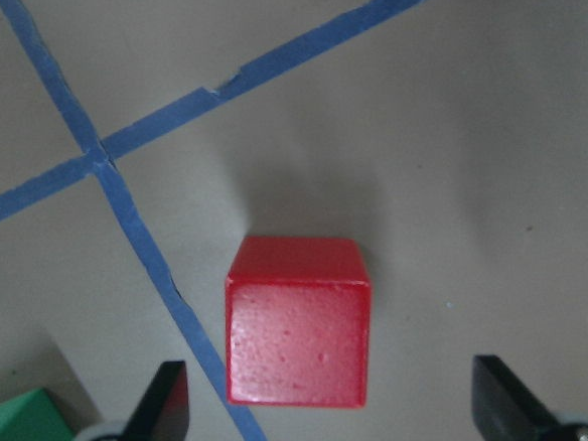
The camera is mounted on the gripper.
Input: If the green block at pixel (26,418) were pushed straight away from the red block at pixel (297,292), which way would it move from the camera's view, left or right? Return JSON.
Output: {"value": "left"}
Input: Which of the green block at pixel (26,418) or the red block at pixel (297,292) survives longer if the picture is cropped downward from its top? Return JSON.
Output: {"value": "the green block"}
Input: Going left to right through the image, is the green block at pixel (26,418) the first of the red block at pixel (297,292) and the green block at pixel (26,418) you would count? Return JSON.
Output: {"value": "yes"}
